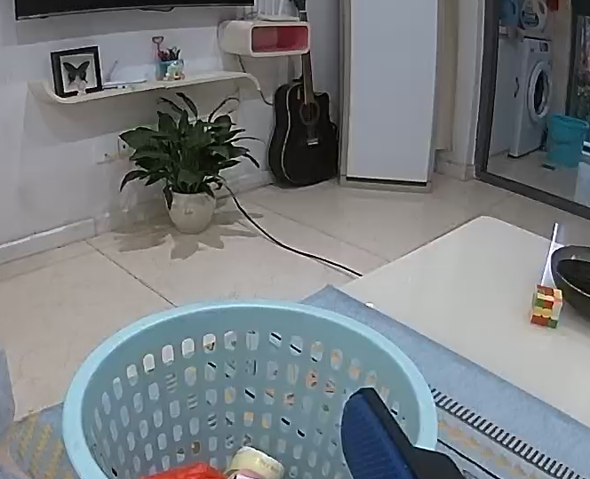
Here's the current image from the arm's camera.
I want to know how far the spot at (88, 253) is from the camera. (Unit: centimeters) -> around 194.9cm
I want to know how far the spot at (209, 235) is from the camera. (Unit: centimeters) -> around 215.4cm
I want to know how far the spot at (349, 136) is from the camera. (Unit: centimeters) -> around 269.6cm
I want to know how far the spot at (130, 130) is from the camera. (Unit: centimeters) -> around 207.1cm
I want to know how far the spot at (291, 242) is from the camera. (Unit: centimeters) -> around 214.4cm
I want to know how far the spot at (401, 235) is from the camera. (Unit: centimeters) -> around 225.9cm
